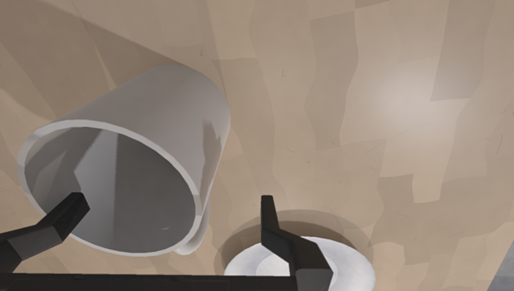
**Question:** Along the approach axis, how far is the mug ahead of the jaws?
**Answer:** 4.8 cm

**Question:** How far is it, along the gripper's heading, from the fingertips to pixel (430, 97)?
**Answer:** 8.1 cm

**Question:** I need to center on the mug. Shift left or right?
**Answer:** left

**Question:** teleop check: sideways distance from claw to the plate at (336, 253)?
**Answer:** right by 13.3 cm

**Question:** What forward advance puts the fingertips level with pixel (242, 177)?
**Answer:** 8.7 cm

